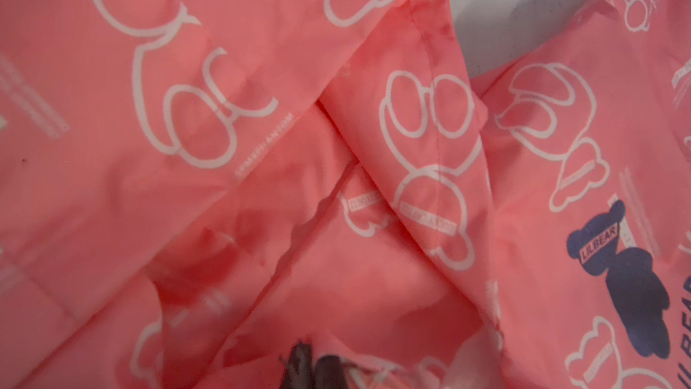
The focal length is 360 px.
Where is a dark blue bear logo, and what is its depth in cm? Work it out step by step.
Position in the image: (638, 293)
Edge pixels: (590, 220), (667, 331)
Apparent size = √((667 - 590)² + (331 - 220)²) = 135 px
Real size ≈ 5.8 cm
Depth = focal length × real size / apparent size = 360 × 5.8 / 135 = 15.5 cm
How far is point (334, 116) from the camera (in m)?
0.126
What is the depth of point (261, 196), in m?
0.124
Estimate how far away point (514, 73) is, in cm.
15.4
